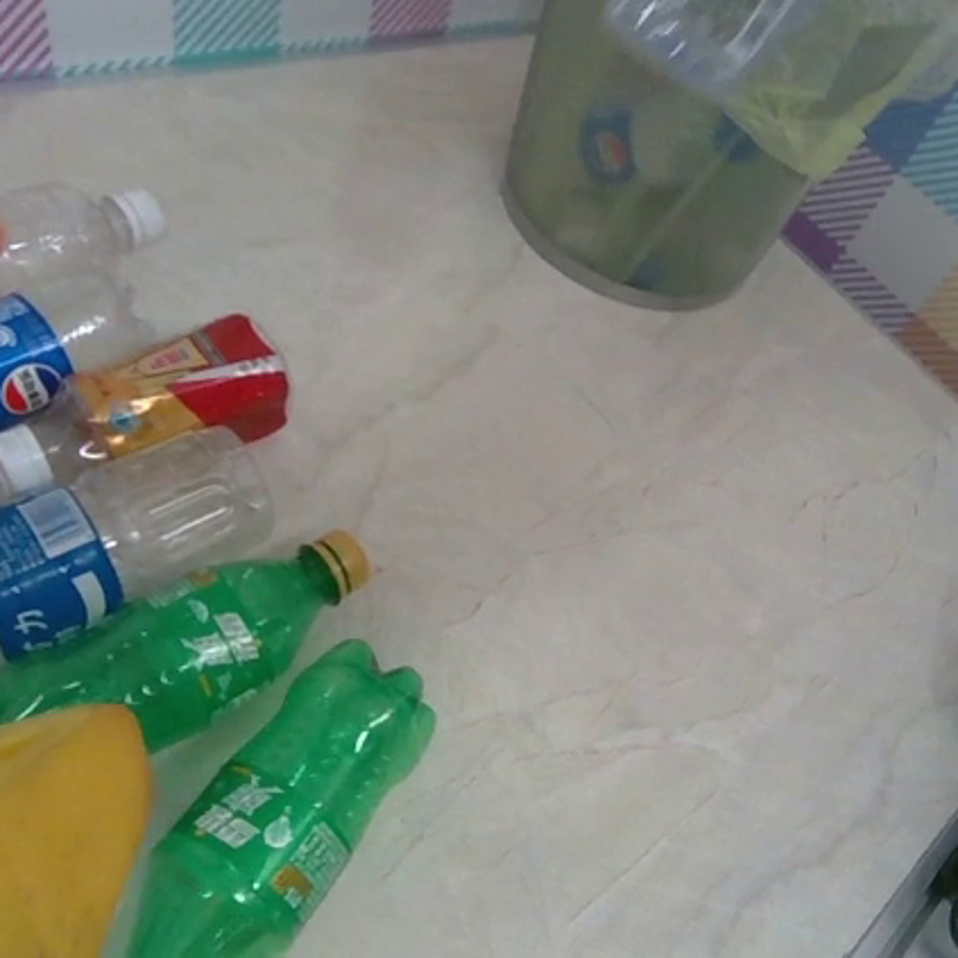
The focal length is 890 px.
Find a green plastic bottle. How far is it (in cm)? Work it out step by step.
Position in the image: (261, 845)
Endpoints: (218, 775), (343, 866)
Apparent span = sqrt((343 - 218)**2 + (866 - 775)**2) = 155 px
True span ~ 5.7 cm
Distance from the camera = focal length * true span / apparent span = 890 * 5.7 / 155 = 32.7 cm
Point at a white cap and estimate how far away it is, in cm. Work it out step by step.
Position in the image: (139, 209)
Endpoints: (128, 191), (154, 241)
Apparent span = sqrt((154 - 128)**2 + (241 - 191)**2) = 56 px
True span ~ 3.0 cm
Distance from the camera = focal length * true span / apparent span = 890 * 3.0 / 56 = 47.7 cm
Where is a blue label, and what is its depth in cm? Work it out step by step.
Position in the image: (35, 560)
Endpoints: (7, 505), (71, 635)
Apparent span = sqrt((71 - 7)**2 + (635 - 505)**2) = 145 px
True span ~ 5.8 cm
Distance from the camera = focal length * true span / apparent span = 890 * 5.8 / 145 = 35.6 cm
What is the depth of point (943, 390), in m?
0.72
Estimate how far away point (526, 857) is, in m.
0.39
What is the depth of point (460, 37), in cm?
85.3
